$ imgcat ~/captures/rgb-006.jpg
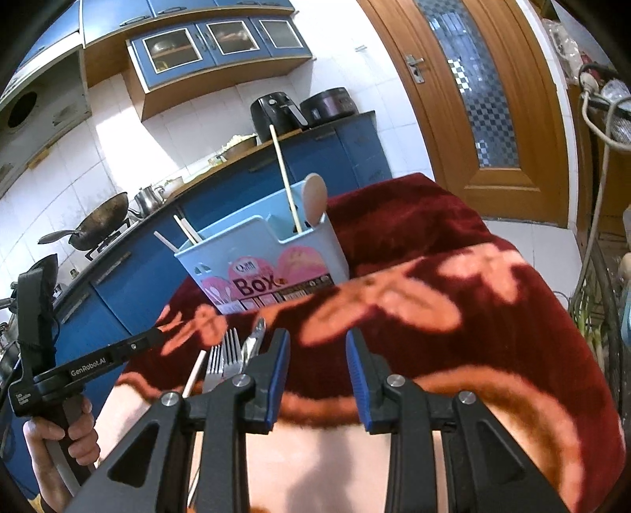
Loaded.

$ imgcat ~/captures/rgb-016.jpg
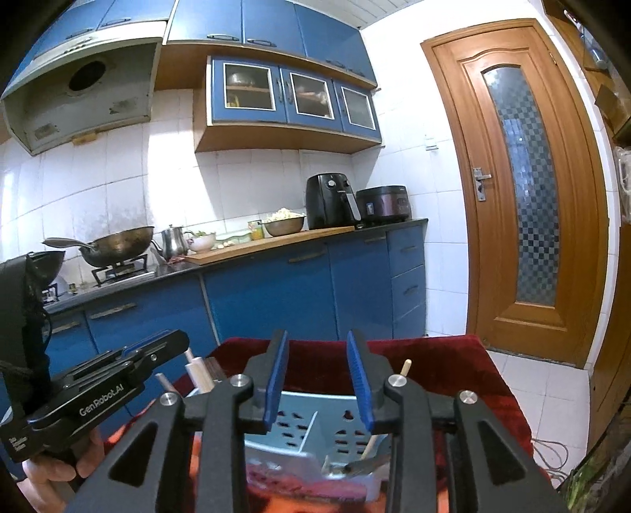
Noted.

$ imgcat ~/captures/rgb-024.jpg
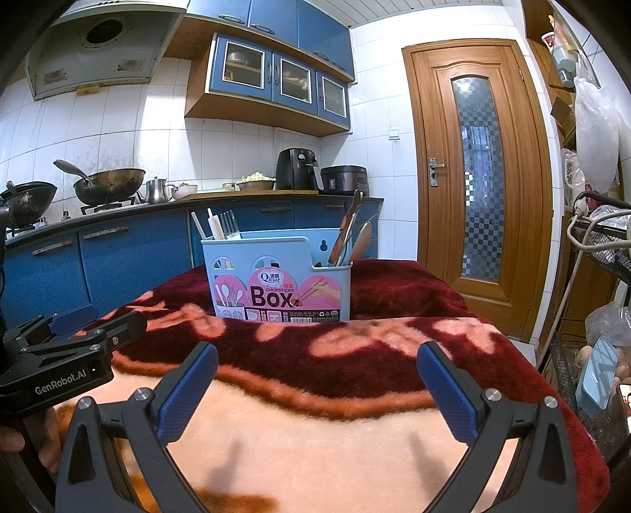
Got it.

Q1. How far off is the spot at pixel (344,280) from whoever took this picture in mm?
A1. 283 mm.

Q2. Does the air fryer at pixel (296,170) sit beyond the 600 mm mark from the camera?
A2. Yes.

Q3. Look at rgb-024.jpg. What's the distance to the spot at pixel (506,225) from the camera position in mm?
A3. 1039 mm.

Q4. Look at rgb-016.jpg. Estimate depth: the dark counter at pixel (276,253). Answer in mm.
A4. 777 mm.

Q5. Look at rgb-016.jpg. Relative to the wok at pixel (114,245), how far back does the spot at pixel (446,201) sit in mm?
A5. 633 mm.

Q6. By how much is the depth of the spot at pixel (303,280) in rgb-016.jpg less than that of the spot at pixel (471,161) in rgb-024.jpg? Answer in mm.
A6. 235 mm.

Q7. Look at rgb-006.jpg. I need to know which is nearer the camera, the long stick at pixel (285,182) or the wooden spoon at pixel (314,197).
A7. The wooden spoon.

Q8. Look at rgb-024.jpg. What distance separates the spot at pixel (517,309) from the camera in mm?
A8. 1061 mm.

